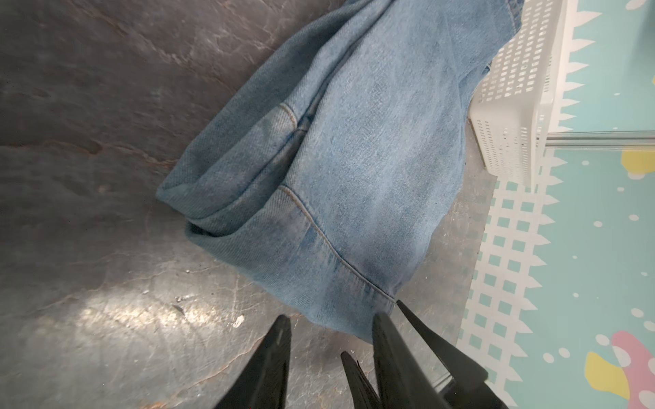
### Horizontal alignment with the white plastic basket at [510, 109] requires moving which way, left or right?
Confirmed: right.

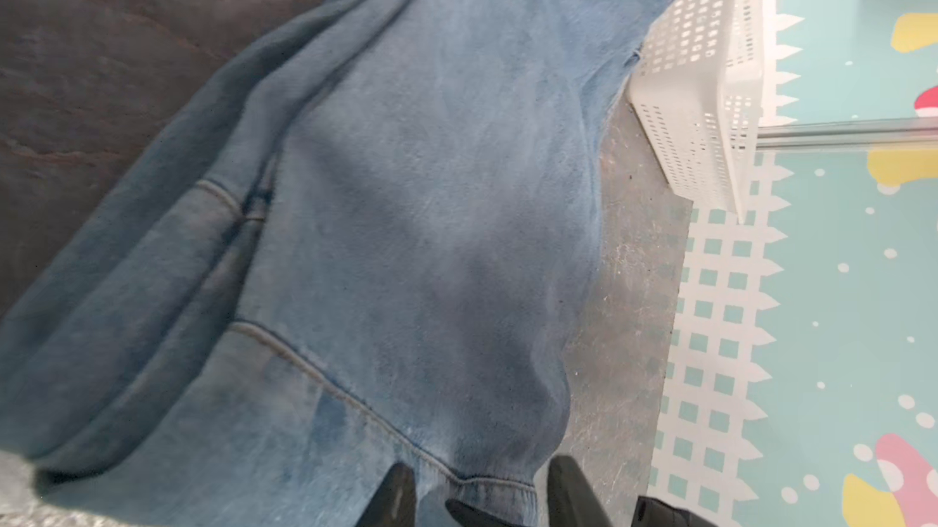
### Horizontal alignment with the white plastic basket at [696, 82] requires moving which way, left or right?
Confirmed: right.

